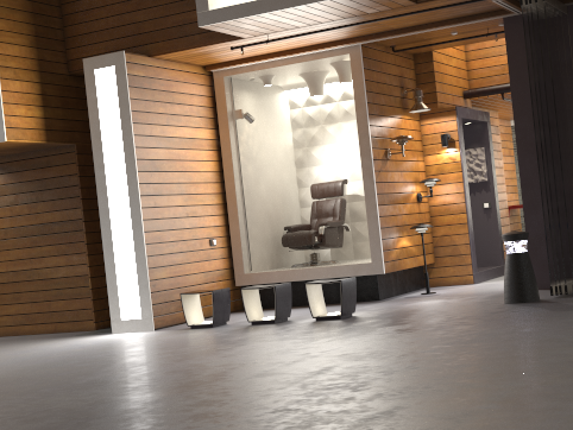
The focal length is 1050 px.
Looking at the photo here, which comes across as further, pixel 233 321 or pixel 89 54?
pixel 89 54

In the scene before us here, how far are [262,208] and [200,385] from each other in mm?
6975

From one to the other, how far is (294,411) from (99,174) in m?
7.00

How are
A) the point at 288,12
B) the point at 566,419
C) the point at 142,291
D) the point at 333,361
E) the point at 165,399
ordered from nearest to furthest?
the point at 566,419, the point at 165,399, the point at 333,361, the point at 288,12, the point at 142,291

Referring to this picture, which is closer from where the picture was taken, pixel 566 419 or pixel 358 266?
pixel 566 419

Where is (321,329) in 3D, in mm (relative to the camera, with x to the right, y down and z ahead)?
(322, 1050, 9609)

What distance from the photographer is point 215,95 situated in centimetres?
1317

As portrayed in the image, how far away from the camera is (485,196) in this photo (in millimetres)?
14671

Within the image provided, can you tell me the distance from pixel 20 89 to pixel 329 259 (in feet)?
15.6

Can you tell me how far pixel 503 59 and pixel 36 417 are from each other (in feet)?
33.2

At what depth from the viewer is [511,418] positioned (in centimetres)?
453

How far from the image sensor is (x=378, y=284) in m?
12.4

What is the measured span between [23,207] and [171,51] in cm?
280

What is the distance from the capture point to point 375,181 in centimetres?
1222

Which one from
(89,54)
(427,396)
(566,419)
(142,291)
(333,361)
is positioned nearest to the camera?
(566,419)

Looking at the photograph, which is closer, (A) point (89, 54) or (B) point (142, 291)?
(B) point (142, 291)

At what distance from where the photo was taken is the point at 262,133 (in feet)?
45.4

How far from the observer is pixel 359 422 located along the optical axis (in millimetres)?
4859

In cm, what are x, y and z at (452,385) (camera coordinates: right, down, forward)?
(89, 92, 561)

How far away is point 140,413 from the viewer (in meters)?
5.86

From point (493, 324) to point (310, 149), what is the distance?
6.46 meters

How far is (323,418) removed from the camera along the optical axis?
5058 millimetres

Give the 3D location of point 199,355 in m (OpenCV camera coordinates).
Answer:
(-0.70, 1.14, 8.54)
